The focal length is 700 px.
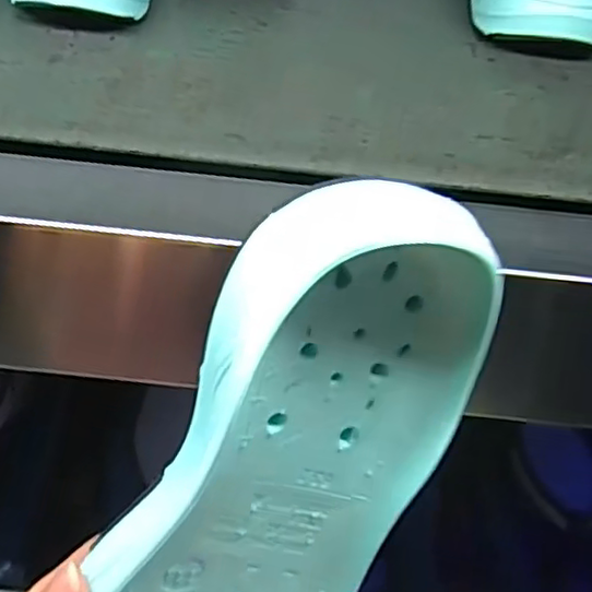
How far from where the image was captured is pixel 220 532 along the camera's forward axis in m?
0.219

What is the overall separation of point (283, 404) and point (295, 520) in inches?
1.82

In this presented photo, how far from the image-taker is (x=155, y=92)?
336mm

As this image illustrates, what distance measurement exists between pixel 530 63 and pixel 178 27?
0.679 ft

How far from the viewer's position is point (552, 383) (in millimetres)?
687

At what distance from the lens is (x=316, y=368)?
20.6 cm

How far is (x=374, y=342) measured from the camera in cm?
21.0

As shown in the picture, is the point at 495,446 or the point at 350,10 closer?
the point at 350,10

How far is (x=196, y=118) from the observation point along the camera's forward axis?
32.5cm

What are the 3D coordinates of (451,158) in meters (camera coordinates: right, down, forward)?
(0.072, -0.064, 0.327)

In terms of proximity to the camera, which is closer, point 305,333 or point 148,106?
point 305,333

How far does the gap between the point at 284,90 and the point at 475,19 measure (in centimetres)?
15.3

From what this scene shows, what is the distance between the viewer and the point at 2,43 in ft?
1.164

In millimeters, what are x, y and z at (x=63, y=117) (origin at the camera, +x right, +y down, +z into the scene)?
(-108, -83, 313)

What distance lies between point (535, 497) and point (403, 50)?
1.516ft

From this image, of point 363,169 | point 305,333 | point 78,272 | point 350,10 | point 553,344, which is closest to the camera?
point 305,333

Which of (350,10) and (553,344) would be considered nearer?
(350,10)

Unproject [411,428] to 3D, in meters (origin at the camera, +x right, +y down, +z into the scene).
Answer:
(0.035, 0.041, 0.222)

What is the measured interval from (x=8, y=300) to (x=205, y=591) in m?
0.397

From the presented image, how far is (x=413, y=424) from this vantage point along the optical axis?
22.1cm

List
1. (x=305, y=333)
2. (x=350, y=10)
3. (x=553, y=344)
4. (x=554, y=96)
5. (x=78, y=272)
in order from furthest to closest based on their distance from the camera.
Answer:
(x=553, y=344) > (x=78, y=272) > (x=350, y=10) > (x=554, y=96) > (x=305, y=333)

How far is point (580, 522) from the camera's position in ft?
2.262

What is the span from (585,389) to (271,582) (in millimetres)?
532
